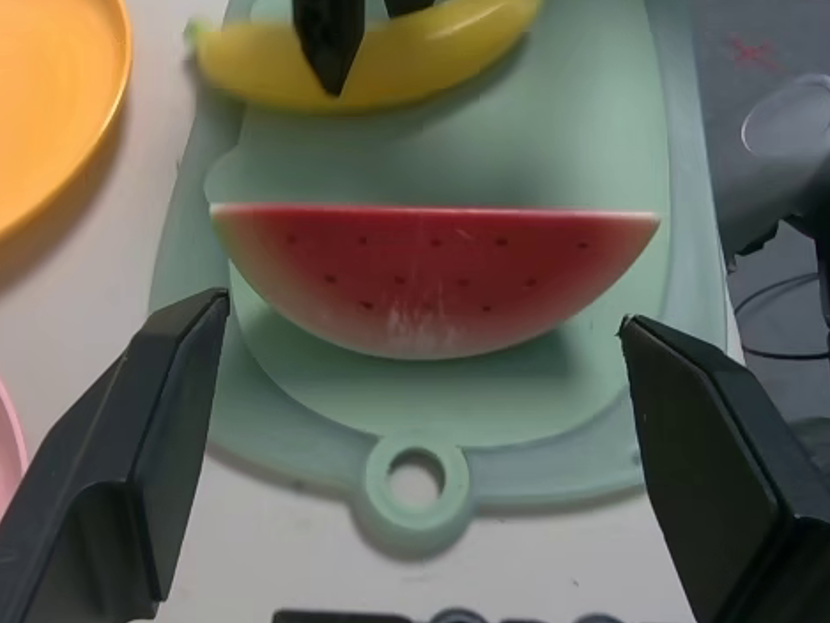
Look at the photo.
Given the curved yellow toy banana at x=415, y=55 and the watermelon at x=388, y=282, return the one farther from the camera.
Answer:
The curved yellow toy banana
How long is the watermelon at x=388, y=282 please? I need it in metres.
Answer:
0.109 m
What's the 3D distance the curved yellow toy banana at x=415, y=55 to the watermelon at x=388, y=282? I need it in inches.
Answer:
5.1 in
